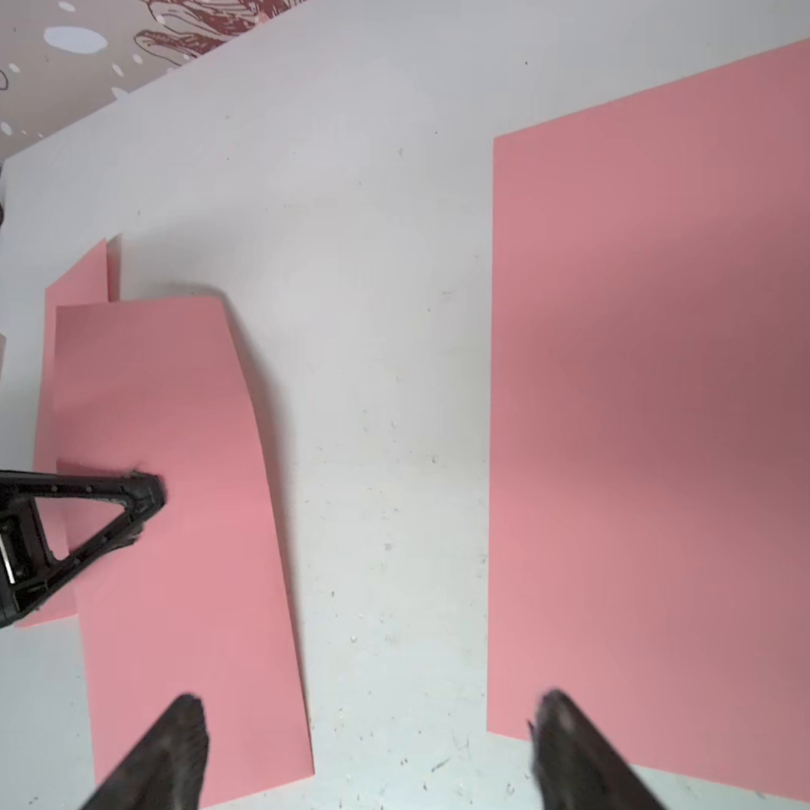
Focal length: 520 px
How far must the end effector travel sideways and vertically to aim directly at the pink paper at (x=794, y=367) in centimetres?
right 17.3 and up 1.3
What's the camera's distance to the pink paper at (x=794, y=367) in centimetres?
21.0
